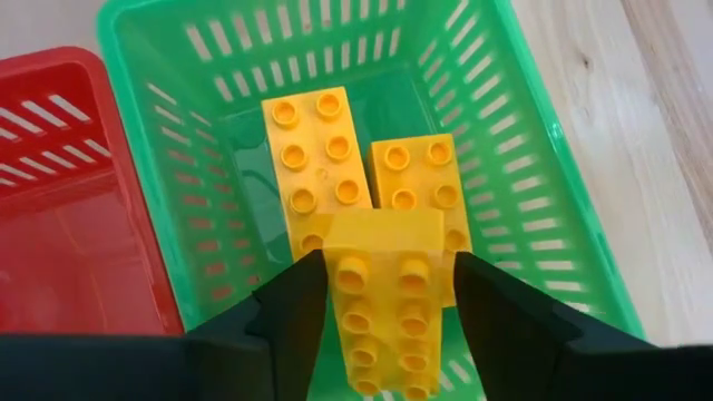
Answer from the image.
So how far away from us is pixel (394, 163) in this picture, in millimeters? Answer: Roughly 122 millimeters
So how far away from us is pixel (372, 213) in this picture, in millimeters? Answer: Roughly 104 millimeters
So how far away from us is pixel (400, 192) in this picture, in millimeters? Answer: Roughly 121 millimeters
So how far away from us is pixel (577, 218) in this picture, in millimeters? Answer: Roughly 112 millimeters
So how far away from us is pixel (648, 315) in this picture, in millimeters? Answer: Roughly 165 millimeters
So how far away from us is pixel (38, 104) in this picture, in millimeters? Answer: Roughly 103 millimeters
